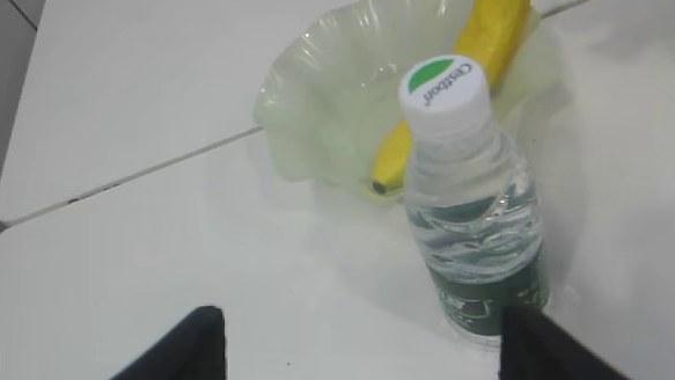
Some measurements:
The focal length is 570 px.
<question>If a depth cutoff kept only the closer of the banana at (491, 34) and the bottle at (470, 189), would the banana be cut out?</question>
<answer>yes</answer>
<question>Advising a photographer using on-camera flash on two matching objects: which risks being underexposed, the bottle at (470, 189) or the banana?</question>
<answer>the banana</answer>
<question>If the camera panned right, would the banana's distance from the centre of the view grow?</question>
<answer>no</answer>
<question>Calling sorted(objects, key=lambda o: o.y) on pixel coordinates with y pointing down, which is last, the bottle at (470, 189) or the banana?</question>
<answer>the bottle</answer>
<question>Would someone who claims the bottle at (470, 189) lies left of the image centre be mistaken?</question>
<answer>yes</answer>
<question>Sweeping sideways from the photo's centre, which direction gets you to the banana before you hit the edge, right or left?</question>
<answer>right</answer>
